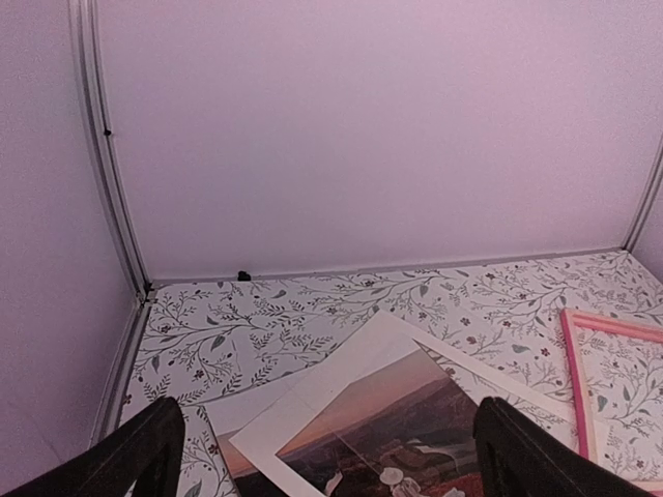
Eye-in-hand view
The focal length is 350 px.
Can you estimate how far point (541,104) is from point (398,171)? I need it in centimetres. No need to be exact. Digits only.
29
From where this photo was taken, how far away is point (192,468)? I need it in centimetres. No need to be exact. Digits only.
32
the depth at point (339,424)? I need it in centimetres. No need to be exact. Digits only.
37
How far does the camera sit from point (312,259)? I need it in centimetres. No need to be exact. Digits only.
62
